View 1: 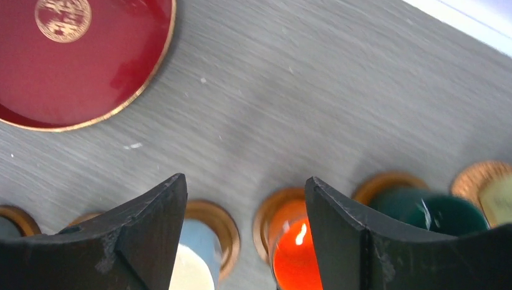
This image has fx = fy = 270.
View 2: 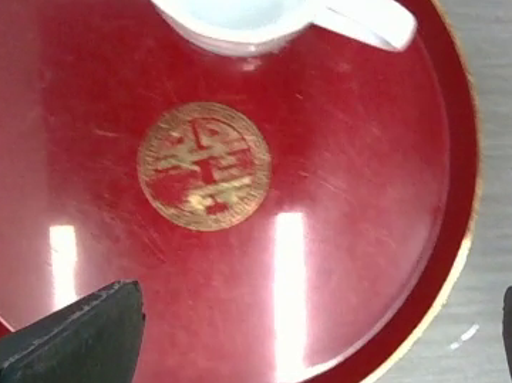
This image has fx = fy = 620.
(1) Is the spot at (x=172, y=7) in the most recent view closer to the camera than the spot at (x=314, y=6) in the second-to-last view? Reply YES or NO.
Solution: YES
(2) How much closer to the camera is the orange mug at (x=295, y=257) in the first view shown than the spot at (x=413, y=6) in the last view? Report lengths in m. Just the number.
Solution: 0.083
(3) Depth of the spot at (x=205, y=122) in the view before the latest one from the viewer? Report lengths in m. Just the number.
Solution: 0.344
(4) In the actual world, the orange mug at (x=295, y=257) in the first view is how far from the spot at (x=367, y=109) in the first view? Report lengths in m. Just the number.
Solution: 0.207
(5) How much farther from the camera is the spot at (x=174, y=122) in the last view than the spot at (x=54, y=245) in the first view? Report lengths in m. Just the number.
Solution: 0.293
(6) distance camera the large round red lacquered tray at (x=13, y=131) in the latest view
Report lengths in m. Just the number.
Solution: 0.339
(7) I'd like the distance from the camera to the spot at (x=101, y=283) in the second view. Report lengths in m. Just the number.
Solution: 0.352
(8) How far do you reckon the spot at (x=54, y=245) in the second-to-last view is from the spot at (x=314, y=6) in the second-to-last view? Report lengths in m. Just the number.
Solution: 0.373
